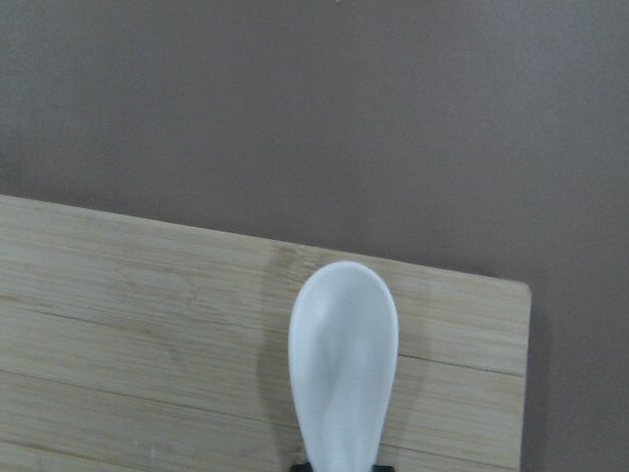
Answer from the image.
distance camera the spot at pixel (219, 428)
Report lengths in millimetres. Roughly 164 millimetres from the viewpoint.
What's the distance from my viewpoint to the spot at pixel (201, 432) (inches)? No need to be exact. 6 inches or so.
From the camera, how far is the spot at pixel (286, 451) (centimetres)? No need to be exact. Roughly 16 centimetres from the viewpoint.
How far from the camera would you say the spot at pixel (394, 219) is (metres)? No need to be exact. I'd say 0.20 metres.
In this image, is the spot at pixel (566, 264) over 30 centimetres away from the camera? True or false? false
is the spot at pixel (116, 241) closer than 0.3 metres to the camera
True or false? true
